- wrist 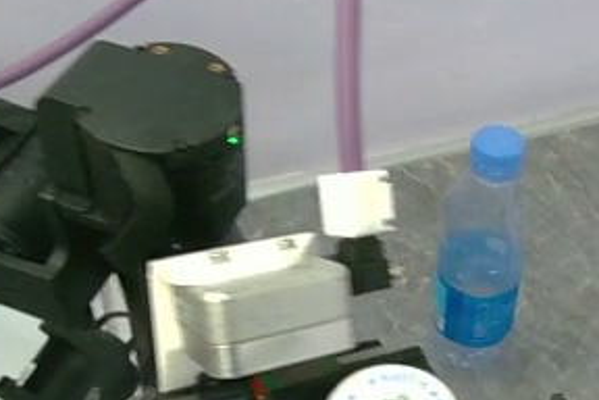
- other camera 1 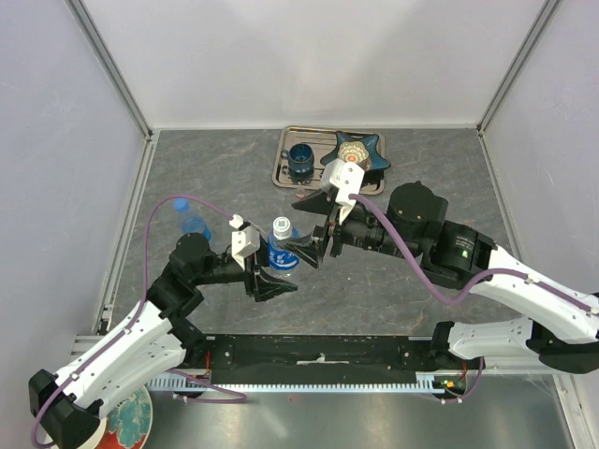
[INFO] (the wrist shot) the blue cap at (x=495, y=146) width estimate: 3.1 cm
